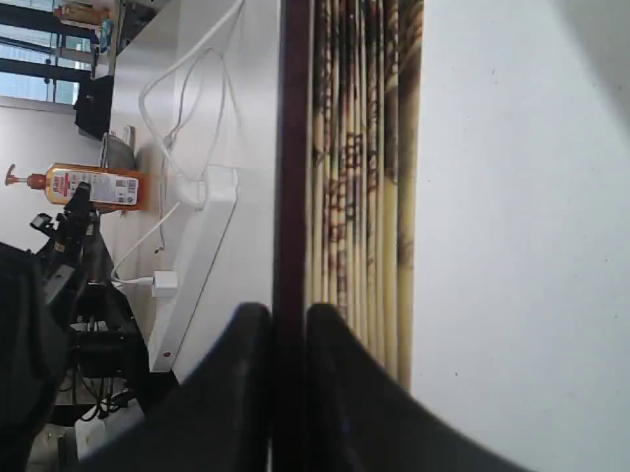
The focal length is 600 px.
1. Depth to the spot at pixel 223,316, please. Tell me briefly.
Somewhere near 69.8 centimeters.
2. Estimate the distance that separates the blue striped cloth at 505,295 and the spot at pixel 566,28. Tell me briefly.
I can't find the blue striped cloth in this picture.
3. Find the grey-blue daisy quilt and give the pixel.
This photo doesn't show any grey-blue daisy quilt.
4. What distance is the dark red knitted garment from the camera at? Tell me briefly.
I don't see the dark red knitted garment anywhere in the frame.
